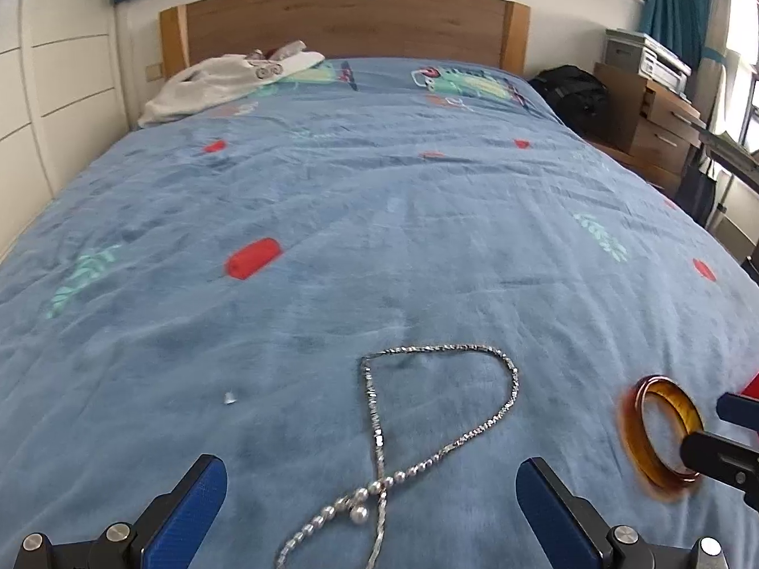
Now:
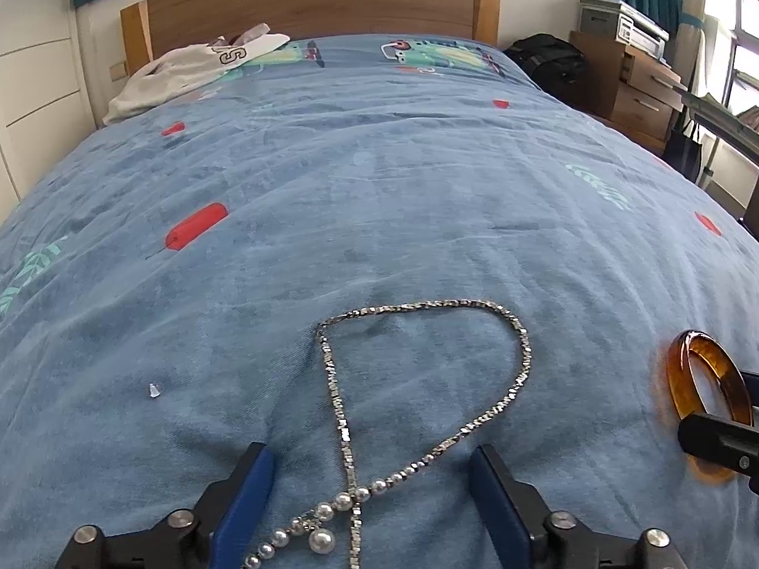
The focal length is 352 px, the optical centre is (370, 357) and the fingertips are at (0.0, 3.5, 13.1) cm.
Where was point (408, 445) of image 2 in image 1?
[422, 449]
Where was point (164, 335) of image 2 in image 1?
[235, 355]
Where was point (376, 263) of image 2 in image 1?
[406, 309]
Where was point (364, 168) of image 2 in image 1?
[397, 216]
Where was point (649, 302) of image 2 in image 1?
[624, 350]
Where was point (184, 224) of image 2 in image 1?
[241, 254]
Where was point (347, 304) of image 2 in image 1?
[385, 343]
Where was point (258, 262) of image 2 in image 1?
[312, 299]
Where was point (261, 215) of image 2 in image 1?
[312, 256]
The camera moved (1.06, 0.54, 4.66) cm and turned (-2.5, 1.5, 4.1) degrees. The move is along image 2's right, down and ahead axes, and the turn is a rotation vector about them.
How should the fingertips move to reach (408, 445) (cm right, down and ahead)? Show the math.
Match in image 1: (422, 449)
Lens distortion: too large to triangulate
Depth ~ 10.9 cm
Right of the camera = (x - centre x) * depth / focal length = (408 - 370) * 10.9 / 352 = 1.2 cm
Down from the camera = (y - centre y) * depth / focal length = (445 - 357) * 10.9 / 352 = 2.7 cm
Offset = (right, down, depth) - fingertips = (1.2, 2.7, 10.9) - (0.0, 3.5, 13.1) = (1.2, -0.8, -2.2) cm
Is that point where the fingertips would close? maybe
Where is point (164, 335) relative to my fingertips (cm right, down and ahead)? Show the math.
Match in image 1: (235, 355)
Lens distortion: too large to triangulate
Depth ~ 13.6 cm
Right of the camera ~ -9.1 cm
Down from the camera ~ -1.0 cm
Offset = (right, down, depth) - fingertips = (-9.1, -1.0, 13.6) - (0.0, 3.5, 13.1) = (-9.1, -4.5, 0.5) cm
Is that point where the fingertips would close? no
